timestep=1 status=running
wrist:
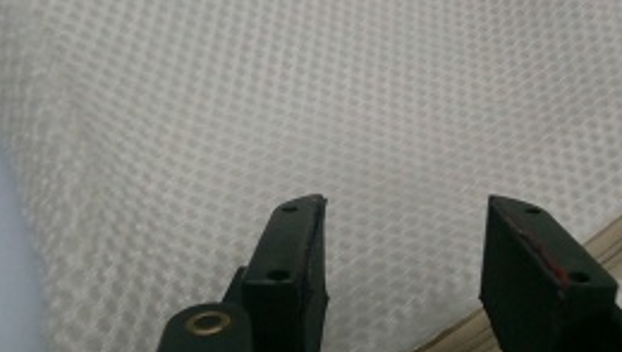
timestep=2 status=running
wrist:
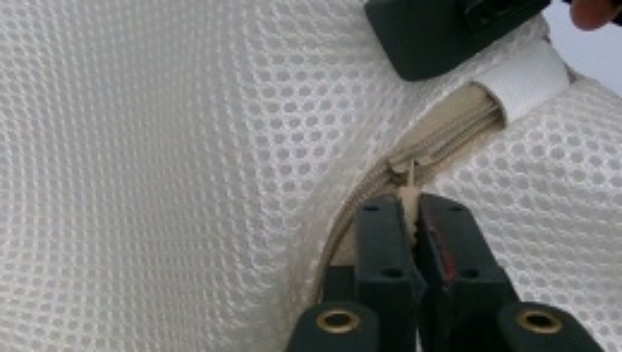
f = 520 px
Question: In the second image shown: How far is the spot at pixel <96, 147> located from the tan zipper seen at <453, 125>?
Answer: approx. 12.3 centimeters

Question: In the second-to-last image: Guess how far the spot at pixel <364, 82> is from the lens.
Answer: approx. 17.3 centimeters

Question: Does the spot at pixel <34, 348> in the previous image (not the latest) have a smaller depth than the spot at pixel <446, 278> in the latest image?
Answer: no

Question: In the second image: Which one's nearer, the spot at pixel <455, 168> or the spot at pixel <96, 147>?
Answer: the spot at pixel <455, 168>

